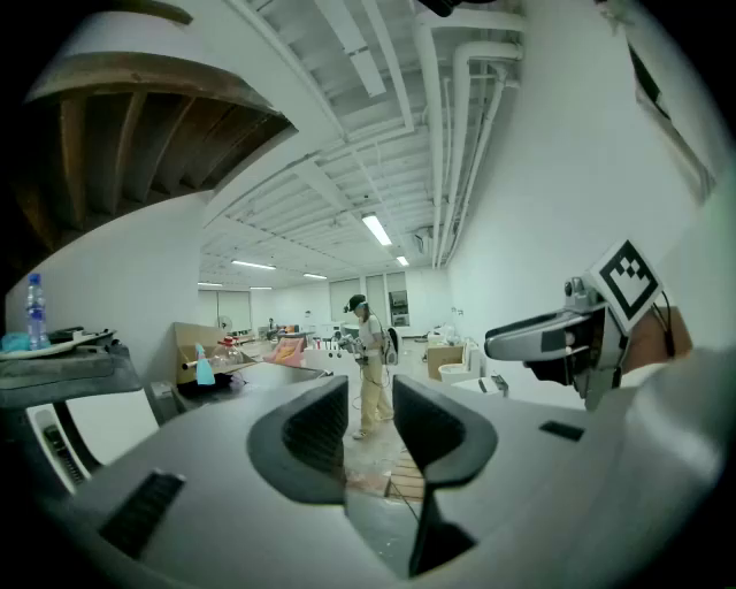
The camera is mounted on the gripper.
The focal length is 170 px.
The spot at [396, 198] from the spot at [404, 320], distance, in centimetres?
388.3 cm
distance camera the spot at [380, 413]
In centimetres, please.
189.3 cm
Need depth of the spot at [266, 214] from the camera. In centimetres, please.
224.1 cm
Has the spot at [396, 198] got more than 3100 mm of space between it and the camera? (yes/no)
no
